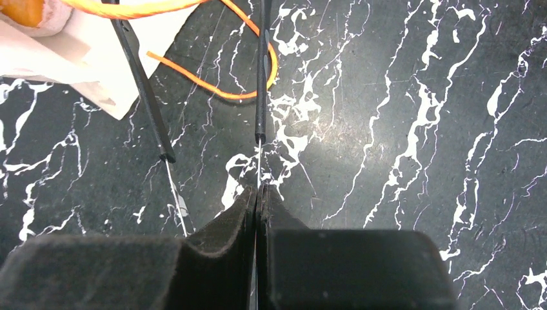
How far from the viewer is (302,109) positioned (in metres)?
0.240

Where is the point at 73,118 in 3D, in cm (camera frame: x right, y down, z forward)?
(-17.6, -3.5, 24.3)

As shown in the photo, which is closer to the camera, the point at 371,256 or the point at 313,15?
the point at 371,256

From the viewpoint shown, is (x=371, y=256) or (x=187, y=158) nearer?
(x=371, y=256)

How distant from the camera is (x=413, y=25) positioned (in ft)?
0.770

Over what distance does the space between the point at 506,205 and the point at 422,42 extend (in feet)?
0.519

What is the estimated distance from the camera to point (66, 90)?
24.2cm

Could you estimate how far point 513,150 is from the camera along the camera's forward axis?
238mm

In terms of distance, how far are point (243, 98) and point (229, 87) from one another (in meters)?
0.015

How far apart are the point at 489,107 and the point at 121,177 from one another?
325 millimetres

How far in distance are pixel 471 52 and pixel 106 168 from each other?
33.1 cm

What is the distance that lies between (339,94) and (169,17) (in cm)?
15.9

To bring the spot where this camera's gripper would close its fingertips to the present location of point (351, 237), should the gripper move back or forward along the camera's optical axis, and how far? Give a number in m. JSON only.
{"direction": "back", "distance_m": 0.115}

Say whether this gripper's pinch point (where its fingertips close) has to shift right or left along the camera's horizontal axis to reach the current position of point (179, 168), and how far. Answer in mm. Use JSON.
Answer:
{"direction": "left", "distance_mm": 74}

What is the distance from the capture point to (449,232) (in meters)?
0.242

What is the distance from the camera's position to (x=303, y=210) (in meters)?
0.244

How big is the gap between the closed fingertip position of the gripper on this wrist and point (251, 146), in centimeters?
9.7

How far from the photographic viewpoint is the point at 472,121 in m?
0.238

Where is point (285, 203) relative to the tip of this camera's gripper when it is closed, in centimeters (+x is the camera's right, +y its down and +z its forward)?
(1.8, 2.3, 9.5)

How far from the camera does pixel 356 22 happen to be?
23.5 centimetres

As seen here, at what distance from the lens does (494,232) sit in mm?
242

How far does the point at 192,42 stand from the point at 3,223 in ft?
0.768

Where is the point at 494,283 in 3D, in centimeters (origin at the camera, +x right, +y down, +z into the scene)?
(19.5, 11.1, 24.4)

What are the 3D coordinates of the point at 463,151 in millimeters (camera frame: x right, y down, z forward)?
(164, -6, 239)

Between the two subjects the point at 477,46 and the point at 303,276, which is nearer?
the point at 303,276
